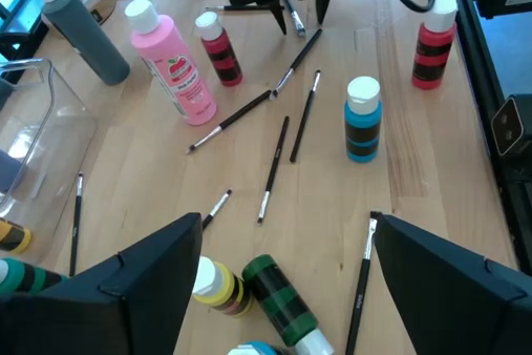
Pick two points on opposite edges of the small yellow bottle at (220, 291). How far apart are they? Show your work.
Physical size: about 3.1 cm
Opposite edges: (213, 308), (230, 271)
Size in the image = sqrt((230 - 213)^2 + (308 - 271)^2) = 41 px
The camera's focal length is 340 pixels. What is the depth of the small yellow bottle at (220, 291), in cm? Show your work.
Distance = focal length * physical size / size in the image = 340 * 3.1 / 41 = 25.7 cm
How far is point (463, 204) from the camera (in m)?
0.322
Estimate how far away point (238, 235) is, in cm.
36.0
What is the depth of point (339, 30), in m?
0.479
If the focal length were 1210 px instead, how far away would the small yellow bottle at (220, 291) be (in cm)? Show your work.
Distance = focal length * physical size / size in the image = 1210 * 3.1 / 41 = 91.5 cm
